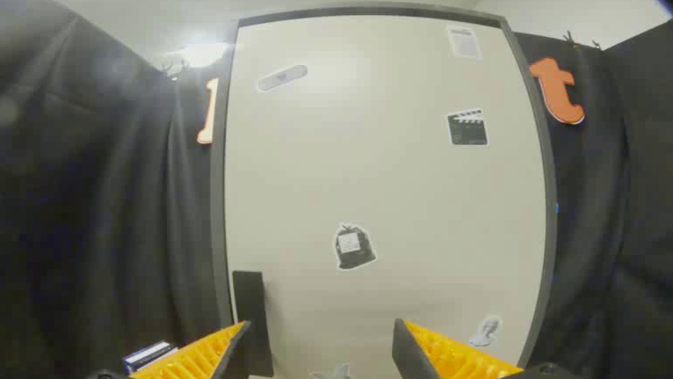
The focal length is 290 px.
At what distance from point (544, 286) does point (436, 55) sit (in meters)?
0.32

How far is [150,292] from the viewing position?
751 millimetres

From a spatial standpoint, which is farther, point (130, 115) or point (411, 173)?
point (130, 115)

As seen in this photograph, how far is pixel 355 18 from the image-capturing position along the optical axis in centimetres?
29.2

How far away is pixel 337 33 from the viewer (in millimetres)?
291

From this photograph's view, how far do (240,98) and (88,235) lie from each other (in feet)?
2.34

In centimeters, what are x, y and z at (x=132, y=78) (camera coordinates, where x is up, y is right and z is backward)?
(46.1, -69.8, -74.3)

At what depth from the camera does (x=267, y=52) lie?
0.30 meters

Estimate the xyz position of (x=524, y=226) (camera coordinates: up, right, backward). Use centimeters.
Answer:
(-4.0, 19.8, -25.3)

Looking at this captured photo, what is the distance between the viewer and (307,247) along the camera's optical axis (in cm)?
27.0

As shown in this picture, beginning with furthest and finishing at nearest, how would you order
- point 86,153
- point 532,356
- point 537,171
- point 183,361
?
point 532,356 → point 86,153 → point 537,171 → point 183,361

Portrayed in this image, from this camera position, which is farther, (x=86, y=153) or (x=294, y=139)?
(x=86, y=153)

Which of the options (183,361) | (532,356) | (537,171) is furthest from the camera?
(532,356)

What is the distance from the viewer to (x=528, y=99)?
0.27 metres

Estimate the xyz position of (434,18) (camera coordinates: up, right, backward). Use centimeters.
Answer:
(24.9, 12.3, -28.5)

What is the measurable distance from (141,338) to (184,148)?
0.77 meters

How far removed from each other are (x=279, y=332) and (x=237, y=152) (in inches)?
8.75

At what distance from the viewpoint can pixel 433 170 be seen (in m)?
0.27

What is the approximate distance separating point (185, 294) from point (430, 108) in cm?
95.4

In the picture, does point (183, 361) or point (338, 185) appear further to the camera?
point (338, 185)

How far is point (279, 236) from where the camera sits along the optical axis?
27.4 cm

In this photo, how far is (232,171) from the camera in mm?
285

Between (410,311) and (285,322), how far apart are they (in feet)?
0.42
